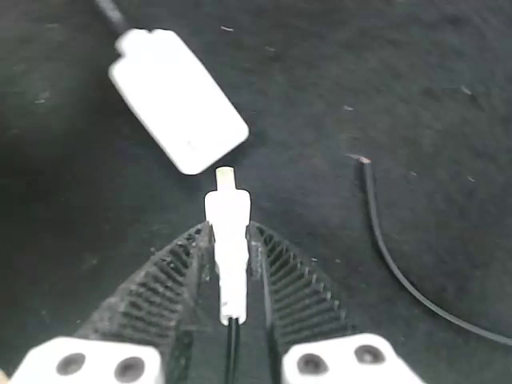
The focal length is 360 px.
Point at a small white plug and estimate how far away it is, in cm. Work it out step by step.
Location: (230, 217)
Endpoints: (228, 166), (228, 324)
Apparent span = 324 - 166 = 158 px
Real span ≈ 5.4 cm
Depth = focal length * real span / apparent span = 360 * 5.4 / 158 = 12.3 cm
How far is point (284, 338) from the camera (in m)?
0.081
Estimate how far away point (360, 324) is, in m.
0.084
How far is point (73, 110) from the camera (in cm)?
15.2
